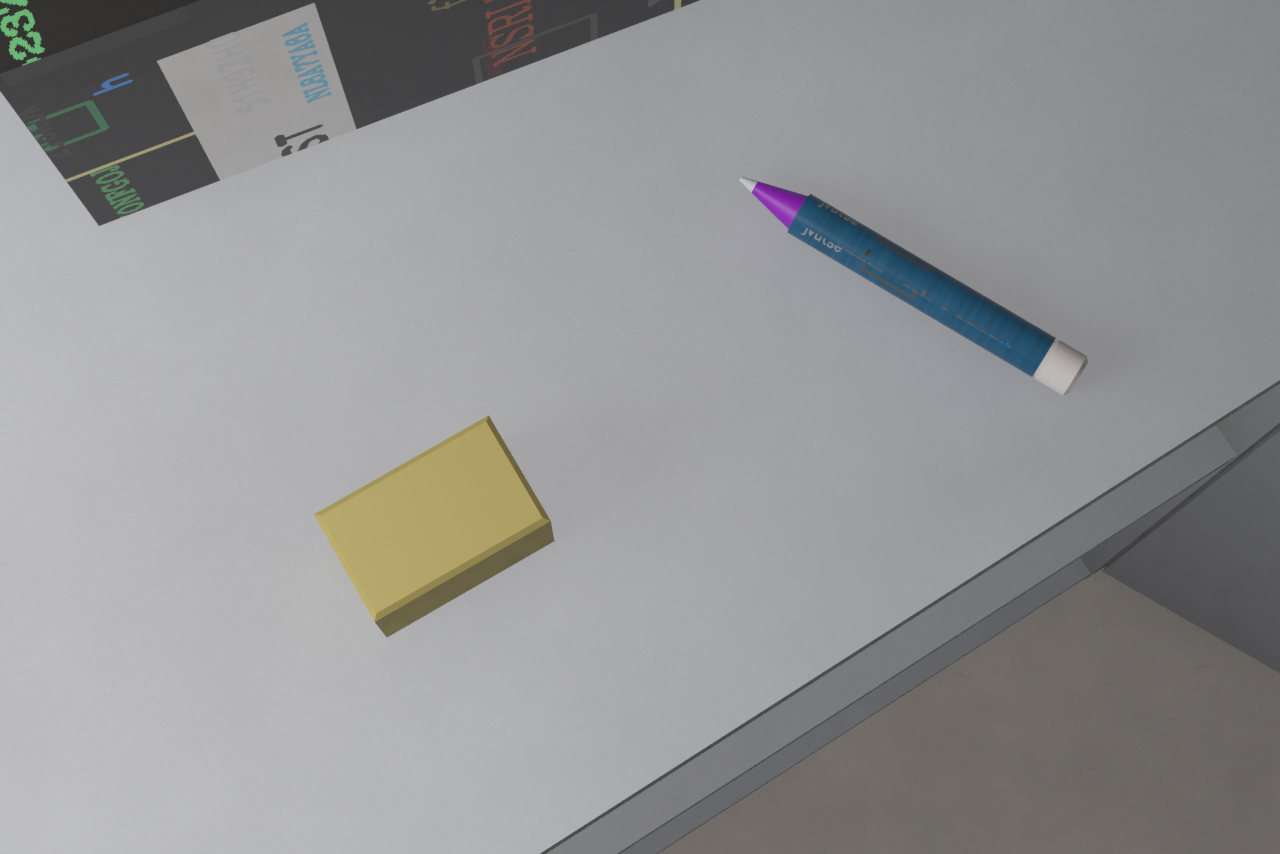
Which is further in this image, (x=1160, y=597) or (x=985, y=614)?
(x=1160, y=597)

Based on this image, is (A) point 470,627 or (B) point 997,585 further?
(B) point 997,585

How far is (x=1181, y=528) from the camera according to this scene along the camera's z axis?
3.188ft

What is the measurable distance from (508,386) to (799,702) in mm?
286

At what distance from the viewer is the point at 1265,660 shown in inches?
42.86

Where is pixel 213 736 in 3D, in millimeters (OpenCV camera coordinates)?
(-98, 71, 540)

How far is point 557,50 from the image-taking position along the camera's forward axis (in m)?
0.573

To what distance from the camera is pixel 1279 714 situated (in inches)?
43.07

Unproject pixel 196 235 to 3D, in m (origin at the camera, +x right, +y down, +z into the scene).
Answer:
(-0.106, -0.046, 0.566)

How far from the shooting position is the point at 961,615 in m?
0.817

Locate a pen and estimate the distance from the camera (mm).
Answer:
(924, 286), 553 mm

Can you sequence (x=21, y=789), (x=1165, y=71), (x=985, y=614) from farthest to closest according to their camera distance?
(x=985, y=614) > (x=1165, y=71) > (x=21, y=789)

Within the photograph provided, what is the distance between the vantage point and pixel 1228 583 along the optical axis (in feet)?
3.304

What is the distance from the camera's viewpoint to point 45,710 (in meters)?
0.541

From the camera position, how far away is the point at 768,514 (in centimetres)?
55.2

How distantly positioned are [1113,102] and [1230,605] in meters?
0.509

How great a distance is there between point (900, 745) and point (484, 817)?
1.896 feet

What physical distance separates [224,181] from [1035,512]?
0.209m
